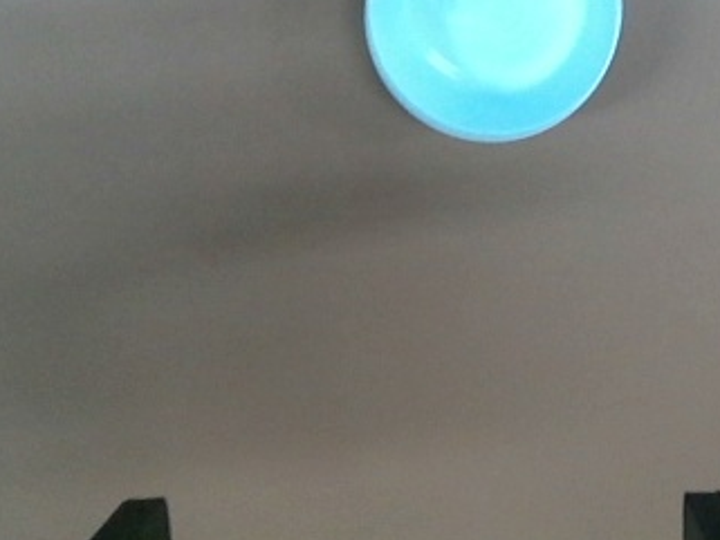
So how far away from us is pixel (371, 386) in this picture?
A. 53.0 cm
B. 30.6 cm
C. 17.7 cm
A
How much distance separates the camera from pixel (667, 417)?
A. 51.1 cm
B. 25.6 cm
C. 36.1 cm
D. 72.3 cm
A
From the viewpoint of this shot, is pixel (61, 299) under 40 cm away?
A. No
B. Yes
A
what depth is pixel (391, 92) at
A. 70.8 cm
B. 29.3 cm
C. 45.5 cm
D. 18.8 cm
C
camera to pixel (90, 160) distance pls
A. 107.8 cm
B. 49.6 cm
B
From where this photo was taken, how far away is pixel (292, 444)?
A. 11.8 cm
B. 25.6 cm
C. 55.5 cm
C
